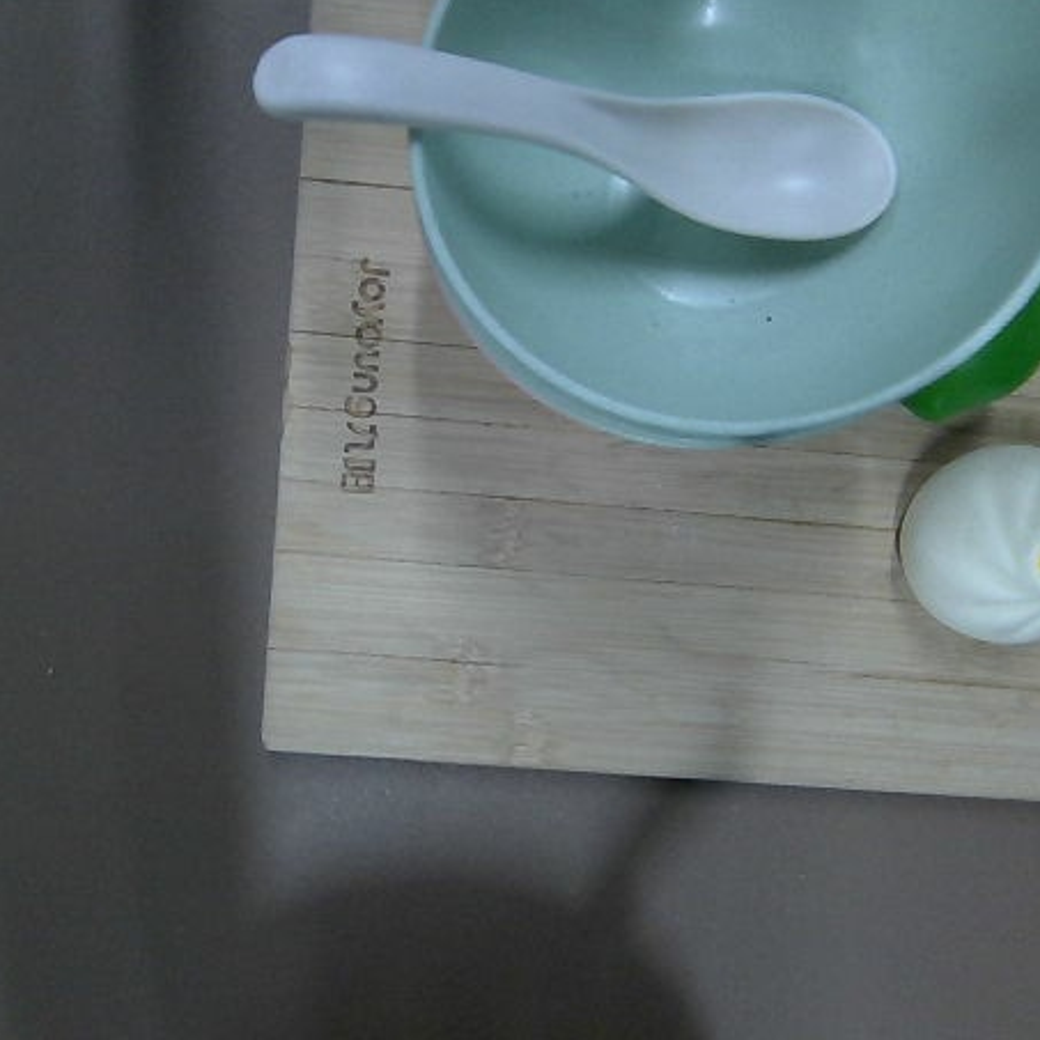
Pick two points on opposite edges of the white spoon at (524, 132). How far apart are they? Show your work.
True span ≈ 15.0 cm
Opposite edges: (255, 97), (893, 180)
Apparent span = √((893 - 255)² + (180 - 97)²) = 643 px
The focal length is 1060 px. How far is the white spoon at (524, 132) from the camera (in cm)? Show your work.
Depth = focal length · true span / apparent span = 1060 · 15.0 / 643 = 24.7 cm
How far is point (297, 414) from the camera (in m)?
0.321
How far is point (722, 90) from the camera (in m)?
0.263
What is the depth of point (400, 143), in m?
0.314
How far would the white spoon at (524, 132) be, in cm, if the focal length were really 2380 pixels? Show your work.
Depth = focal length · true span / apparent span = 2380 · 15.0 / 643 = 55.5 cm
